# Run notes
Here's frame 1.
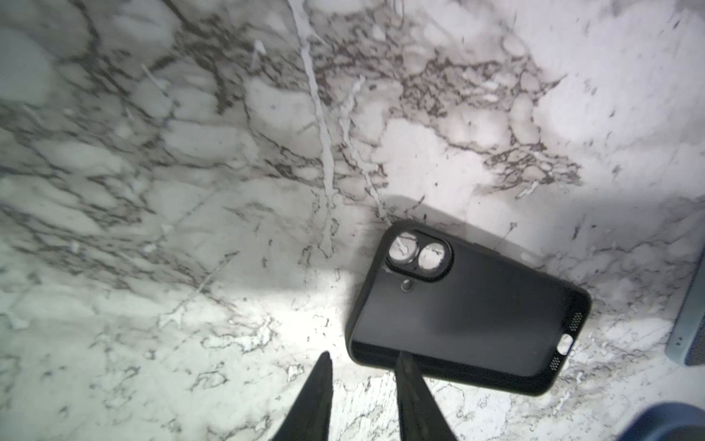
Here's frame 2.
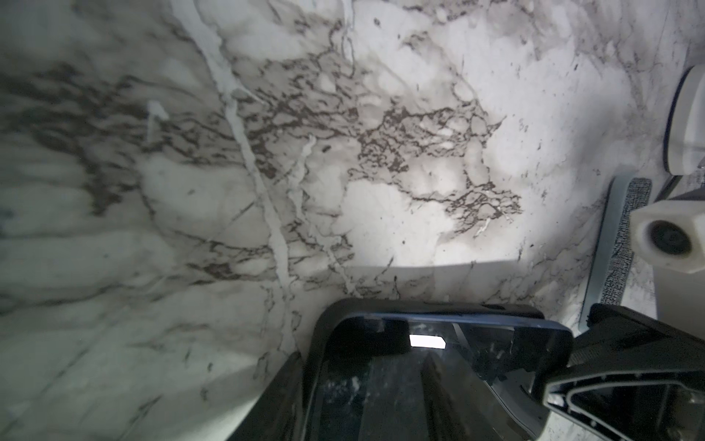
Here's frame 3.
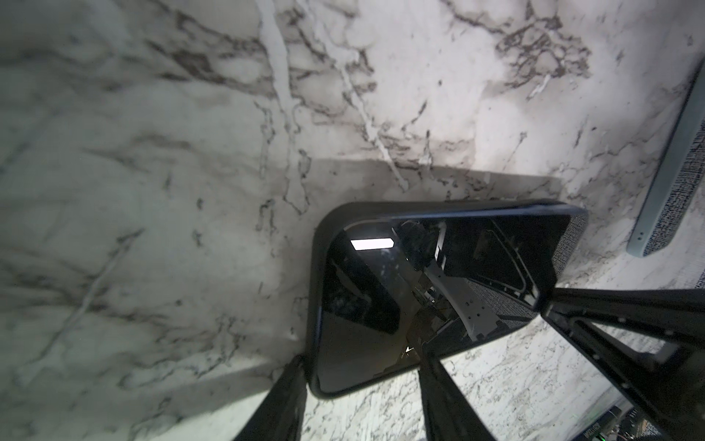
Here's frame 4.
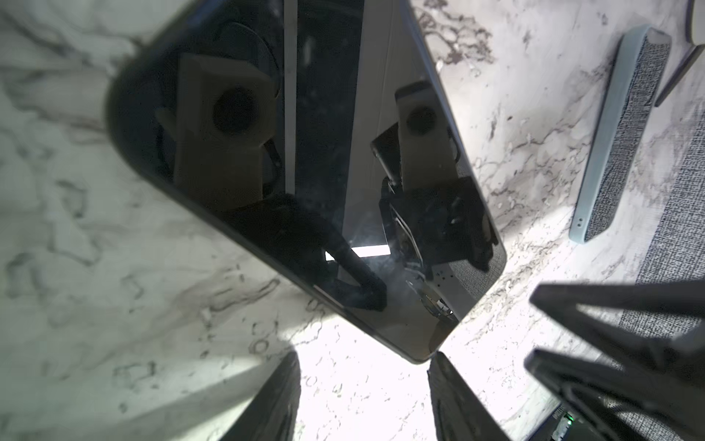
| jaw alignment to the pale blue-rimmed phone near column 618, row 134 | 19.1 centimeters right, 6.4 centimeters up |
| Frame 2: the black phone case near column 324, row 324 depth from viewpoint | 9.2 centimeters |
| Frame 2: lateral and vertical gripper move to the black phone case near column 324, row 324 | 1.3 centimeters left, 1.5 centimeters up |
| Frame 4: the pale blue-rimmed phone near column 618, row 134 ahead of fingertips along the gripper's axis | 12.6 centimeters |
